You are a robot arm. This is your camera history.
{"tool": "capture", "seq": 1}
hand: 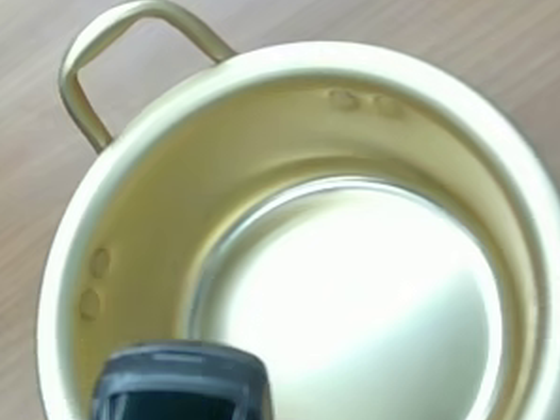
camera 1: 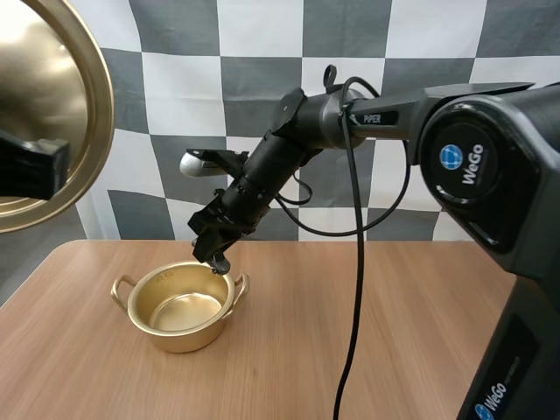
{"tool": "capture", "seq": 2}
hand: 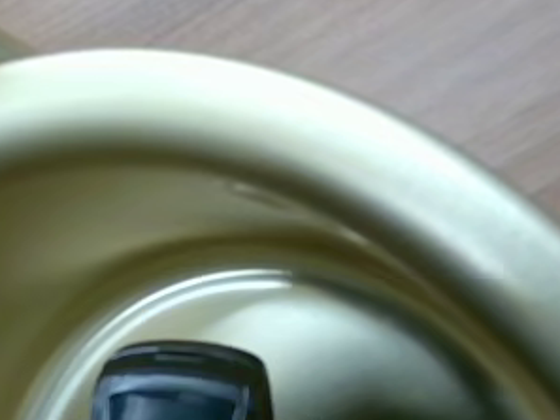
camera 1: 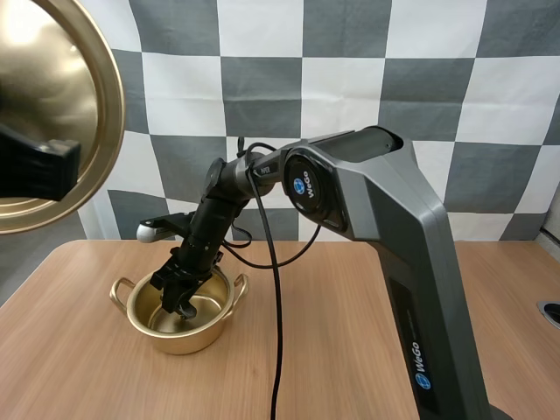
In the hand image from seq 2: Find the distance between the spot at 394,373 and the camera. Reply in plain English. The range from the camera to the spot at 394,373 is 13.1 cm.
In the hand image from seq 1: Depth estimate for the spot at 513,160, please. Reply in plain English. The spot at 513,160 is at a depth of 20.2 cm.
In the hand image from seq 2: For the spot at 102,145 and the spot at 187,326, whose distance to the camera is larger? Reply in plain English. Of the spot at 102,145 and the spot at 187,326, the one sitting further away is the spot at 187,326.
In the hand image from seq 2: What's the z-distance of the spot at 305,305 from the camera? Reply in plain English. The distance between the camera and the spot at 305,305 comes out to 13.8 cm.
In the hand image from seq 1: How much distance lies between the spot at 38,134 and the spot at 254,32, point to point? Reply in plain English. Measured in 3D, the distance from the spot at 38,134 to the spot at 254,32 is 11.6 cm.
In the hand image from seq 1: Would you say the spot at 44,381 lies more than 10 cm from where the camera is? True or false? true
